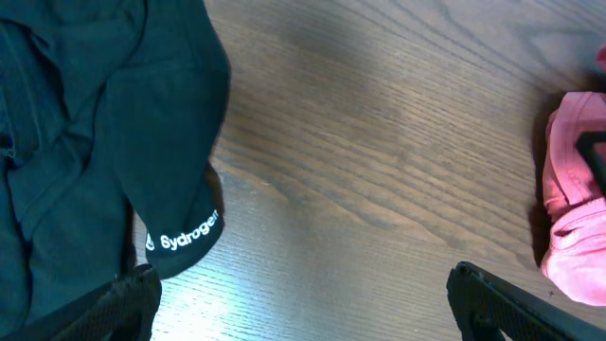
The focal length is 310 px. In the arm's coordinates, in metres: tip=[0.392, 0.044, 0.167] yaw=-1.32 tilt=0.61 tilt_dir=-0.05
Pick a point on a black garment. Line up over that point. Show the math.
Black garment: at (115, 69)
Spot straight below the gripper: (262, 234)
Offset right in the image ≈ -0.121 m
Offset up in the image ≈ 0.130 m
Image right, in the arm's axes = (cos(yaw), sin(yaw)) = (cos(-1.32), sin(-1.32)) = (0.248, -0.969)
Image up, in the arm's axes = (-sin(yaw), cos(yaw)) = (0.969, 0.248)
Move = offset right · image right + offset up · image up = -0.121 · (0.248, -0.969) + 0.130 · (0.969, 0.248) = (0.096, 0.149) m
Goal = tip + move = (0.392, 0.044) + (0.096, 0.149) = (0.488, 0.193) m
Distance to move = √(0.096² + 0.149²) = 0.177 m
Lined up before the move (within 0.02 m)? 0.177 ≥ 0.02, so no
